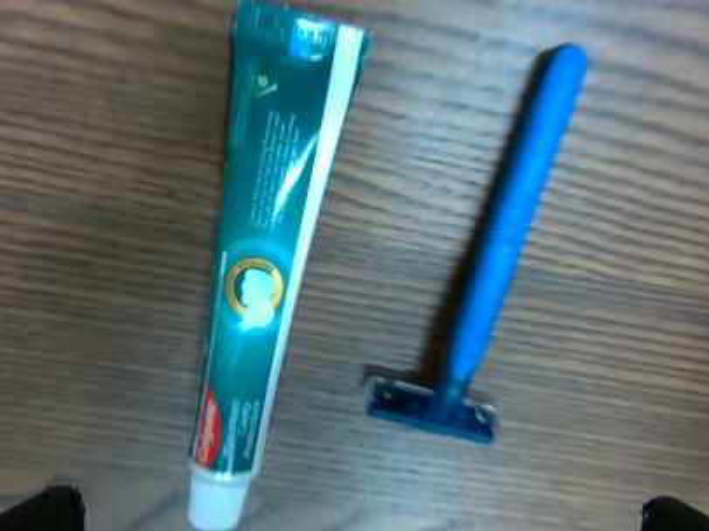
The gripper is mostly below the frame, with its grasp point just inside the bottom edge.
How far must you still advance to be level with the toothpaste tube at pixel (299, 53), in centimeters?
8.6 centimeters
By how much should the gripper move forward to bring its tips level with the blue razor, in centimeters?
6.5 centimeters
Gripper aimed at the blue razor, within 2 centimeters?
no
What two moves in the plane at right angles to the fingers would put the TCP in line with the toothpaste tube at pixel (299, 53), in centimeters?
left by 1.6 centimeters, up by 6.9 centimeters
